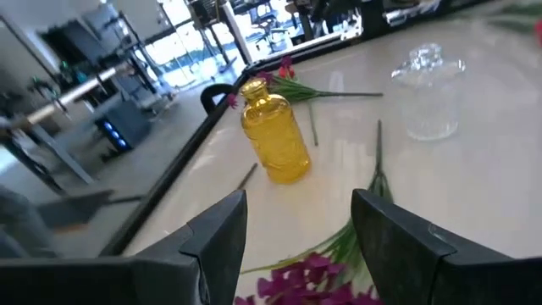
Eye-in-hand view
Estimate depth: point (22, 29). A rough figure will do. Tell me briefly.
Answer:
3.2 metres.
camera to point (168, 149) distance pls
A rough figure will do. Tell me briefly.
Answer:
About 2.9 metres.
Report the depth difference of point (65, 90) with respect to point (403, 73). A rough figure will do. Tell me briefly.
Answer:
Roughly 2.8 metres farther from the camera.
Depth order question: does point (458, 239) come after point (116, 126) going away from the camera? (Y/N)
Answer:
N
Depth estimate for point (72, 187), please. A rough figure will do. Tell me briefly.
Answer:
3.1 metres.
